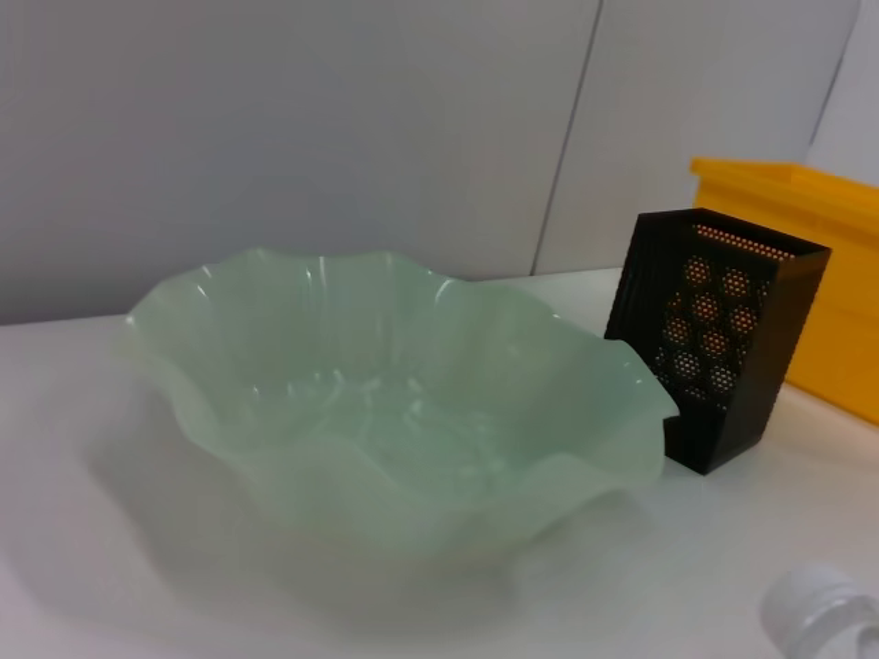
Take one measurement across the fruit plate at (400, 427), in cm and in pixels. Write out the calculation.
Physical span ≈ 20.4 cm
Opposite edges: (131, 331), (655, 477)
Span in pixels = √((655 − 131)² + (477 − 331)²) = 544 px
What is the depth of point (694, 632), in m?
0.29
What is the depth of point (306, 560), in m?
0.29
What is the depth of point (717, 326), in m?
0.39
